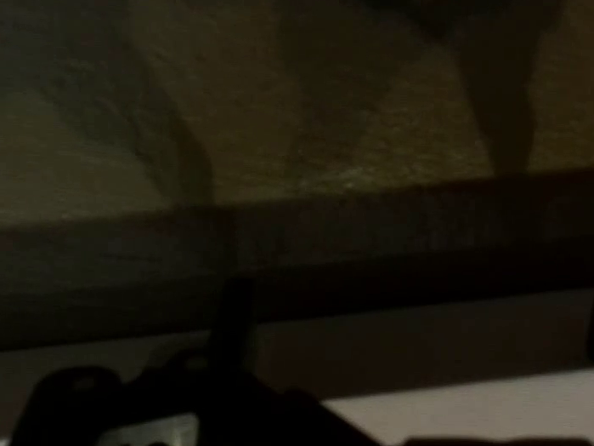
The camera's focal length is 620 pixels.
How far does the camera sit from pixel (398, 169)? Give it in cm.
16.7 centimetres

How far is pixel (126, 244) away from pixel (381, 139)? Give it in cm.
7.4 centimetres

Depth of pixel (433, 416) from the viewer? Give it in cm.
15.1 centimetres

Could you check if pixel (90, 74) is closer to the camera than 20 centimetres?
yes

Q: distance between pixel (398, 169) and pixel (531, 162)? Give it in cm.
3.7 centimetres

Give me the depth of pixel (381, 139). Give it in cm.
16.3 centimetres

Checking: how far is pixel (82, 110) from my camera right now? Give it in cm.
15.2 centimetres

Quick sanity check: pixel (531, 162) more than 8 centimetres out from the camera?
yes

